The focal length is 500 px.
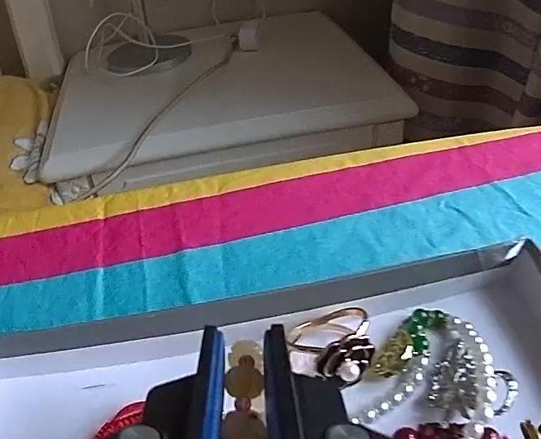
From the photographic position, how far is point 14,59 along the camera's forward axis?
2.761 ft

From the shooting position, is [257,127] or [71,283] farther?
[257,127]

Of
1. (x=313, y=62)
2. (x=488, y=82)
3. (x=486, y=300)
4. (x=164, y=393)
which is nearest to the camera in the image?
(x=164, y=393)

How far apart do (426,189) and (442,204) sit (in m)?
0.017

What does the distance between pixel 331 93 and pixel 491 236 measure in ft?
1.521

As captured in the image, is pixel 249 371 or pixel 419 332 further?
pixel 419 332

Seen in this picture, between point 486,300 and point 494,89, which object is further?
point 494,89

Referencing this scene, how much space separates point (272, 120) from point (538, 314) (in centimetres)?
48.6

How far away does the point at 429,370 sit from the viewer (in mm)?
213

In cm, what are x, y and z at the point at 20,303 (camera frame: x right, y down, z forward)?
(-14.0, 4.8, 25.5)

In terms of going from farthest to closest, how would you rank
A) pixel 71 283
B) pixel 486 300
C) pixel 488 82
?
pixel 488 82 → pixel 71 283 → pixel 486 300

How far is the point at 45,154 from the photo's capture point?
63.0 cm

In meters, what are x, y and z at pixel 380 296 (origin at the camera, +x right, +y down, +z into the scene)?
(0.052, 0.036, 0.232)

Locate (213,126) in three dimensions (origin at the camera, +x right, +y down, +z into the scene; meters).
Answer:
(-0.074, -0.122, 0.645)

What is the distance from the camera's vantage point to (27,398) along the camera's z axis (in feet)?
0.680

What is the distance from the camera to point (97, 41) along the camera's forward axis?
0.836 m

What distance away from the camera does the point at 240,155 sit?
65.2 centimetres

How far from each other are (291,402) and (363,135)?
63.0cm

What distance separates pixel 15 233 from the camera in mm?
296

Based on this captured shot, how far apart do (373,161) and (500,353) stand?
0.162 meters

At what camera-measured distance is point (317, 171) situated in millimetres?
330

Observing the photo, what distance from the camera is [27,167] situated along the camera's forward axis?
63.7 centimetres
